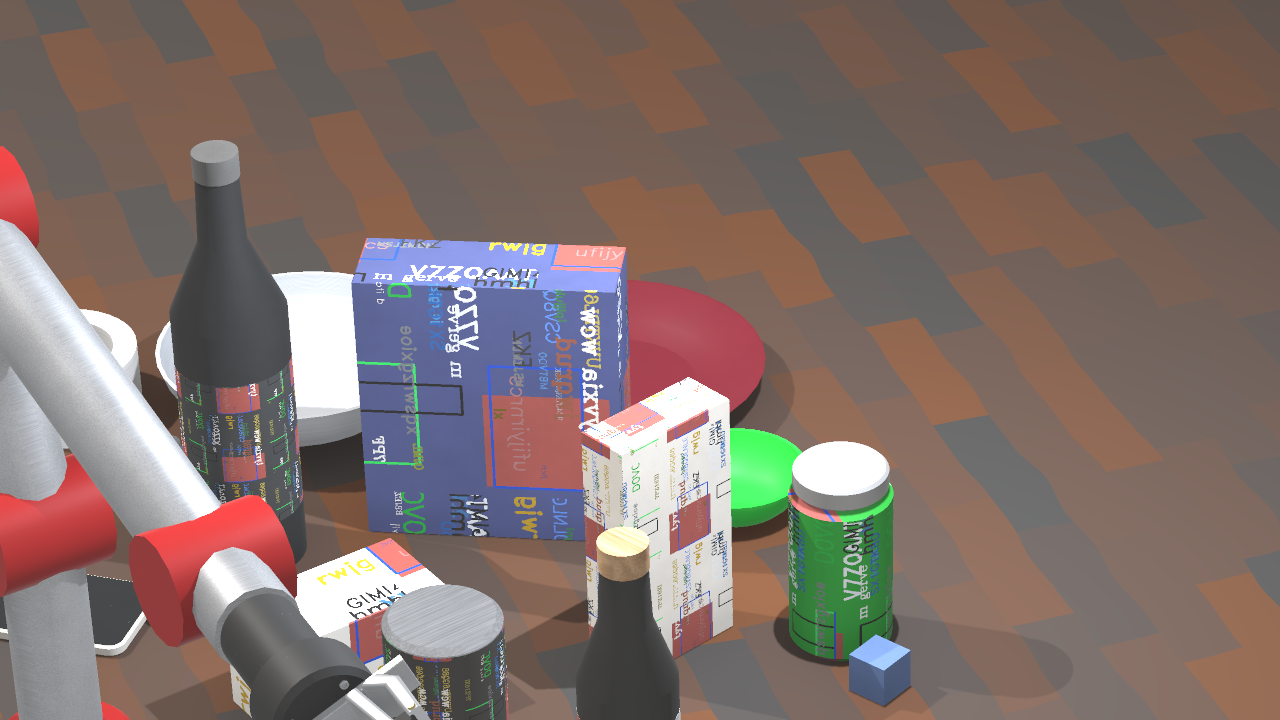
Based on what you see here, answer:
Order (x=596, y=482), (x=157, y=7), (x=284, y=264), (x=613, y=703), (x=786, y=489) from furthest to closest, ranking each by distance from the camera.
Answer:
(x=157, y=7)
(x=284, y=264)
(x=786, y=489)
(x=596, y=482)
(x=613, y=703)

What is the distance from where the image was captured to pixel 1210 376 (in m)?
2.92

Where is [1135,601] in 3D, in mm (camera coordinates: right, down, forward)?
(321, 156, 2688)

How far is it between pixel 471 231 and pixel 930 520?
51.3 centimetres

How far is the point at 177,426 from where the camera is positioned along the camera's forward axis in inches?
114.04

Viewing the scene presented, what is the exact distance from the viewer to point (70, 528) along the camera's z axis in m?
2.43

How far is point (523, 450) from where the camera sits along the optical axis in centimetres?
273.0

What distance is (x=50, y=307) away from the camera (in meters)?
2.36

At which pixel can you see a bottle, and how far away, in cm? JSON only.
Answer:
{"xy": [626, 640], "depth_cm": 236.6}

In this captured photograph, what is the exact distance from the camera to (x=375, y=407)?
2725 mm

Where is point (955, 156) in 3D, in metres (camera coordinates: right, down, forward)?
(0.243, -0.157, 3.198)

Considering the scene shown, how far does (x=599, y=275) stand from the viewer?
267.5 centimetres

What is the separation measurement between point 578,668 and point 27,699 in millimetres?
348

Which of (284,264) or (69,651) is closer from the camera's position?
(69,651)

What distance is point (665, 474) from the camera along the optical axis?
256.9 centimetres

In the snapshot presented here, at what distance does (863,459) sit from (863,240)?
0.52 meters

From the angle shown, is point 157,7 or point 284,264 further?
point 157,7

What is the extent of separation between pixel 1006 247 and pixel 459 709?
75.5 centimetres
